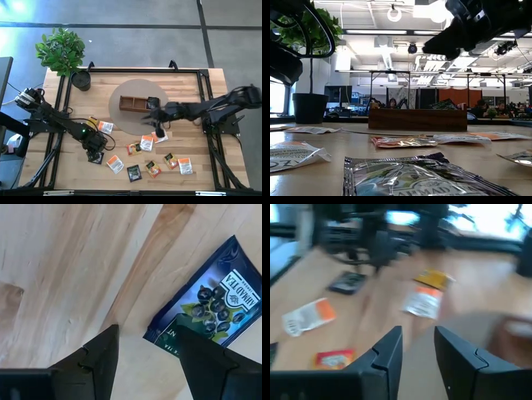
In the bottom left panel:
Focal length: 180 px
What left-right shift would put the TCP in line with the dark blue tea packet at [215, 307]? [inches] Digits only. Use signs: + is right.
+1.4
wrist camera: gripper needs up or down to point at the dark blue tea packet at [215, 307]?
up
